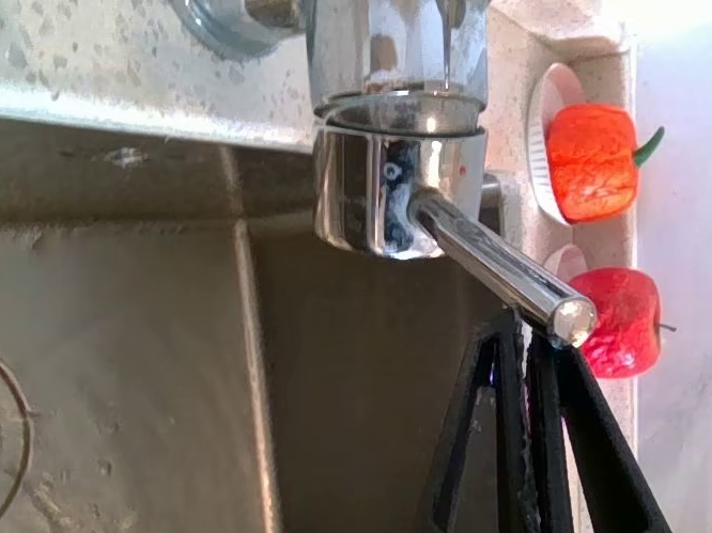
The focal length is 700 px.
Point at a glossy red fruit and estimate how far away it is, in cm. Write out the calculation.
Pixel: (622, 348)
Opposite edges: (611, 268), (628, 376)
Span in the image = sqrt((628 - 611)^2 + (376 - 268)^2) = 109 px
True span: about 7.6 cm
Depth = focal length * true span / span in the image = 700 * 7.6 / 109 = 48.8 cm
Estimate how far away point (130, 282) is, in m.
0.451
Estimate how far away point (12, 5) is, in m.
0.161
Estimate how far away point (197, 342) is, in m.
0.503
